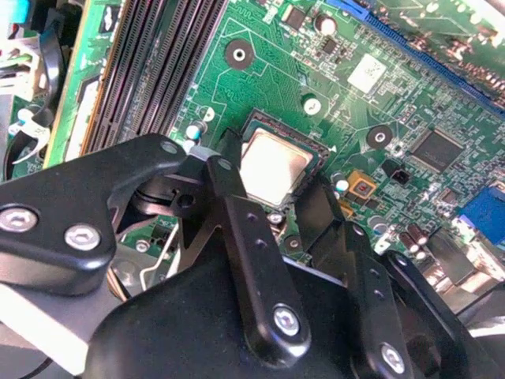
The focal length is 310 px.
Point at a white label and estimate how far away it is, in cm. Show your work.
Position in the image: (368, 71)
Endpoints: (356, 66), (377, 80)
Size in the image = sqrt((377 - 356)^2 + (80 - 66)^2) = 25 px
Actual size: about 1.1 cm
Distance from the camera = focal length * actual size / size in the image = 310 * 1.1 / 25 = 13.6 cm
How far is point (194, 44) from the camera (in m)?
0.12
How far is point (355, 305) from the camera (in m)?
0.08
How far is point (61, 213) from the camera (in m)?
0.07
